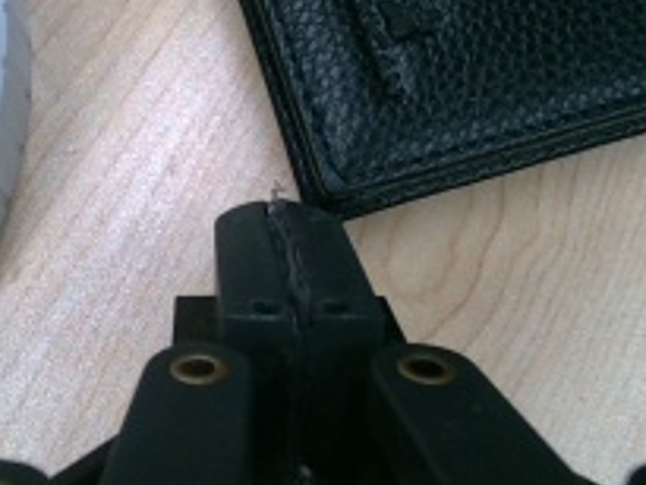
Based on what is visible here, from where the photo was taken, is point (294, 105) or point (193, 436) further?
point (294, 105)

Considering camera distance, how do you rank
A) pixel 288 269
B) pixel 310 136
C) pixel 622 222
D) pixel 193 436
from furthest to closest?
pixel 622 222 > pixel 310 136 > pixel 288 269 > pixel 193 436

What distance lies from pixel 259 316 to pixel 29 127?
0.066m

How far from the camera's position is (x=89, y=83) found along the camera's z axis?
119mm

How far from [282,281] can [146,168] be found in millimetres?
47

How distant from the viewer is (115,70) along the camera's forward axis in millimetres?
120

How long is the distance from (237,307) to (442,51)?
0.202ft

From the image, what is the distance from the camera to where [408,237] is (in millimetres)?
125

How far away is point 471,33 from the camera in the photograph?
0.117m

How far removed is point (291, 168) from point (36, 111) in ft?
0.155

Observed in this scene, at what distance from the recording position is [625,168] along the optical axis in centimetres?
13.5

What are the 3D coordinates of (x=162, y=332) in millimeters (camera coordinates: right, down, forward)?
(-27, 15, 112)

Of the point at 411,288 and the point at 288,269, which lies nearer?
the point at 288,269

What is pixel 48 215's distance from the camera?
0.369 ft

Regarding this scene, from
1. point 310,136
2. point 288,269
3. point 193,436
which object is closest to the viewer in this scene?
point 193,436

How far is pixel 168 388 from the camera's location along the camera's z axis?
0.068 m

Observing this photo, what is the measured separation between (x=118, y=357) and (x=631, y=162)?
99 mm

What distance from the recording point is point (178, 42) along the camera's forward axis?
0.406 feet

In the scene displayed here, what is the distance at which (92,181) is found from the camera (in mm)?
115

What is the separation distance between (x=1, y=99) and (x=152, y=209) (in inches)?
1.23

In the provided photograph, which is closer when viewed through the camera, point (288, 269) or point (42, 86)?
point (288, 269)

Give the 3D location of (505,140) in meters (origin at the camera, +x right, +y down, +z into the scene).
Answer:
(0.029, -0.017, 0.117)

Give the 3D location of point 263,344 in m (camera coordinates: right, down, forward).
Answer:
(-0.007, 0.011, 0.077)
